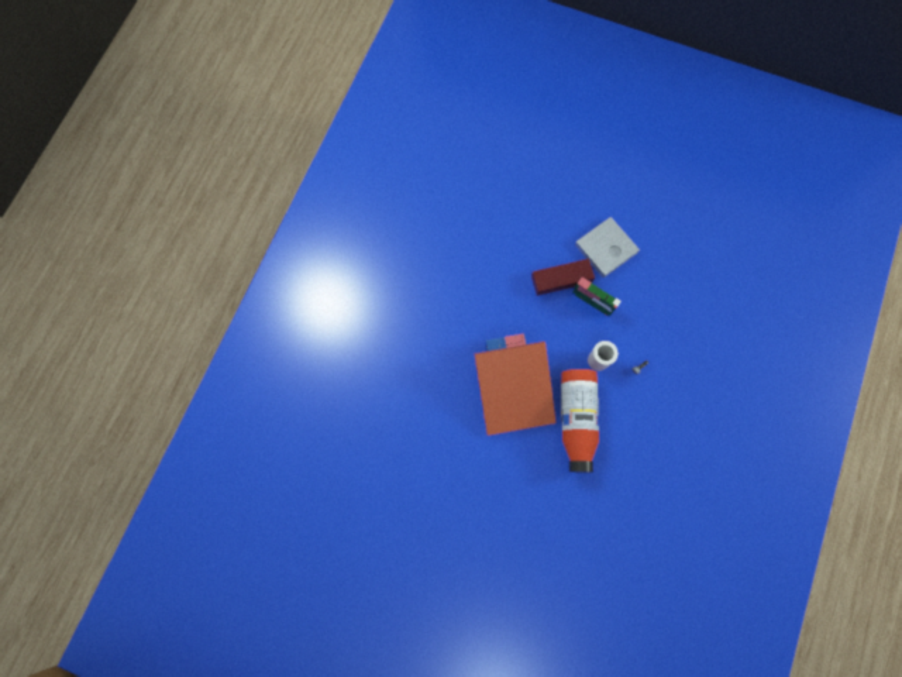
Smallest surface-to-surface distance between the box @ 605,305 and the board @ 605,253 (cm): 3
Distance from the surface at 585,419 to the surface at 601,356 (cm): 10
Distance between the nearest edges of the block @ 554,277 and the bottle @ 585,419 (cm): 11
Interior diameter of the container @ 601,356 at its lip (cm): 2
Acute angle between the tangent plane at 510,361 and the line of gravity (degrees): 62
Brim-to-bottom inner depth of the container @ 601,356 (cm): 4
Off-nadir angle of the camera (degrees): 15
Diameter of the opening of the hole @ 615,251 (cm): 2
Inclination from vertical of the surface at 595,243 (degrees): 90
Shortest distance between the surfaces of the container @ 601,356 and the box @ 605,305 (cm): 5
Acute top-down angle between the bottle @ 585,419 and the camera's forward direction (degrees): 3
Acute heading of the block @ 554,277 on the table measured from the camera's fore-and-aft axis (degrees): 78
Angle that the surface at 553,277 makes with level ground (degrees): 0
